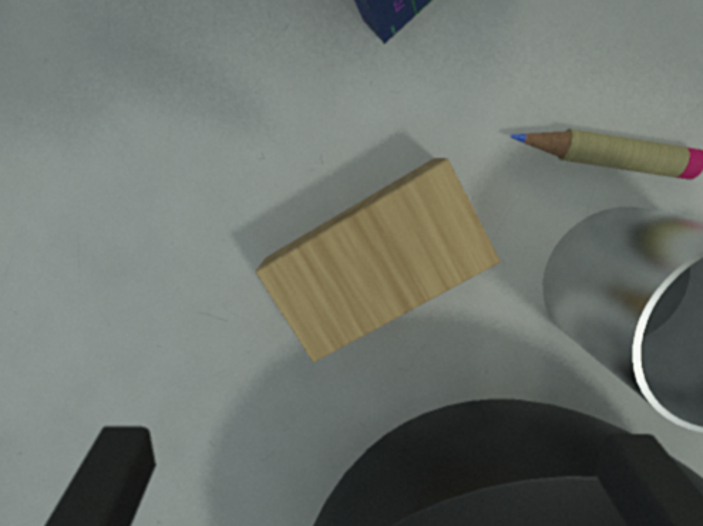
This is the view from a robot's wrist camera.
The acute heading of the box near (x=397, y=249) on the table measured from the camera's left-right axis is 30 degrees.
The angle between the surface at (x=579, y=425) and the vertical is 7 degrees.
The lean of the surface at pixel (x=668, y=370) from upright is 0 degrees.
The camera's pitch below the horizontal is 78 degrees.
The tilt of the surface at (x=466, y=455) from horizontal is 87 degrees.
